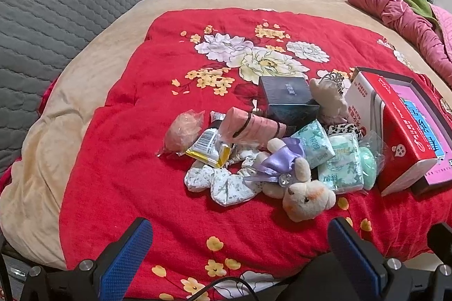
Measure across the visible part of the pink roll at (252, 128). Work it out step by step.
Actual span ≈ 3.8 cm
Edge pixels: (247, 144), (257, 115)
Span in the image = sqrt((257 - 247)^2 + (144 - 115)^2) = 31 px
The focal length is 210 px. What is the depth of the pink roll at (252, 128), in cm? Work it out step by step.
Distance = focal length * actual span / span in the image = 210 * 3.8 / 31 = 25.7 cm
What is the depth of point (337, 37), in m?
0.554
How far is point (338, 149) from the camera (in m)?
0.252
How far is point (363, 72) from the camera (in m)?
0.286
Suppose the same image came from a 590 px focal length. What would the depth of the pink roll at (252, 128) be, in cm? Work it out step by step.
Distance = focal length * actual span / span in the image = 590 * 3.8 / 31 = 72.3 cm
